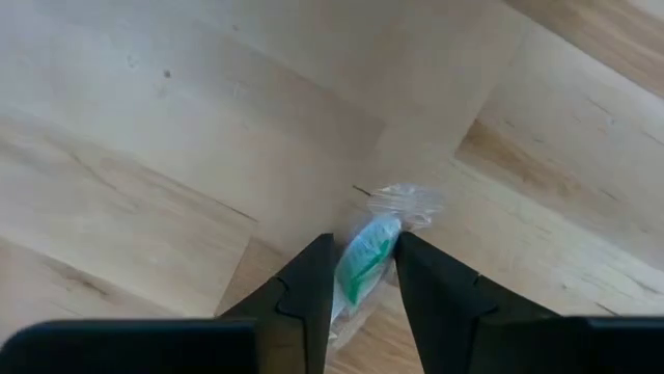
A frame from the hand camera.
hand lateral shift for the wrapped mint candy seen at (362, 259) (centimetres; positive means right): -0.3
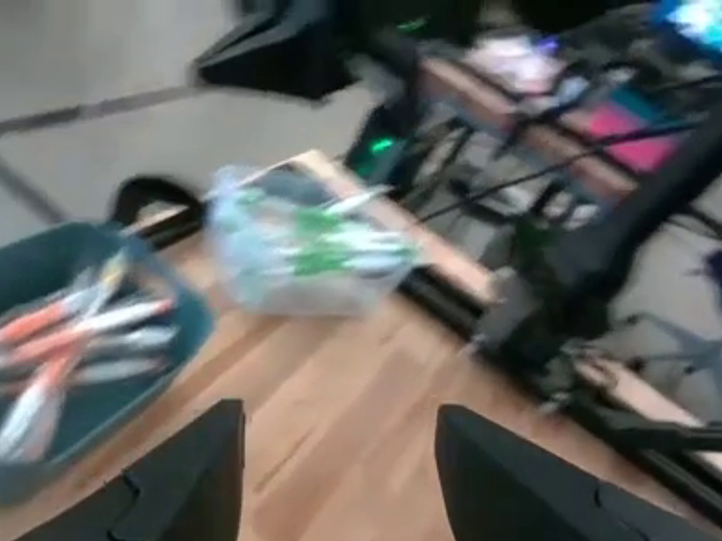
hand lateral shift for the grey bin seen at (35, 348) (centimetres; count right as positive): -17.7
